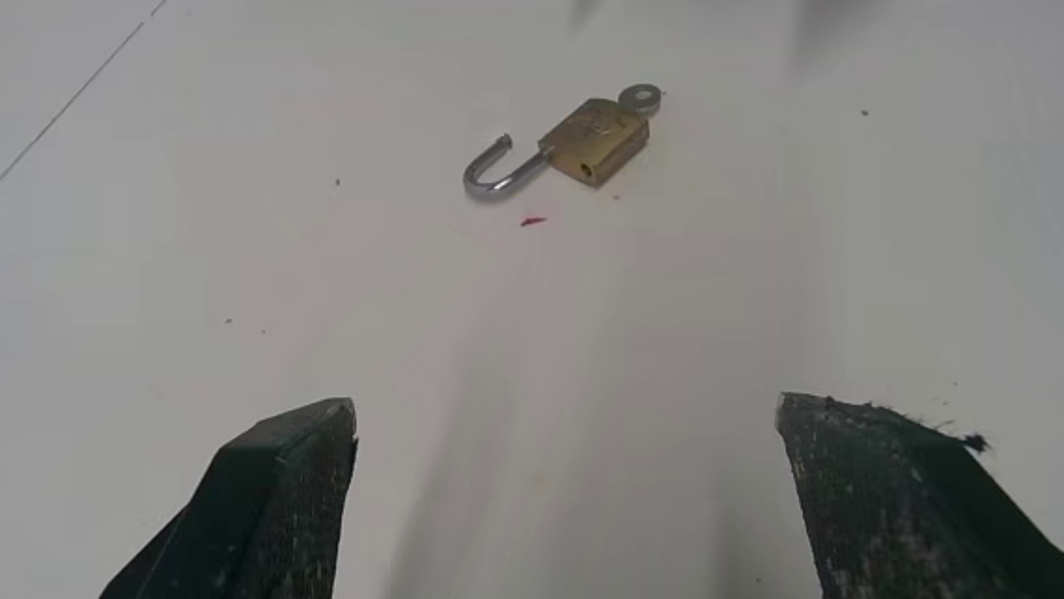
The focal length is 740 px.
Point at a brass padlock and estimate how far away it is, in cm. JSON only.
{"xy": [603, 135], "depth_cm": 20.8}
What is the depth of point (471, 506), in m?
0.165
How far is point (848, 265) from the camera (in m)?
0.175
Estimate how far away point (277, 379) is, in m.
0.197
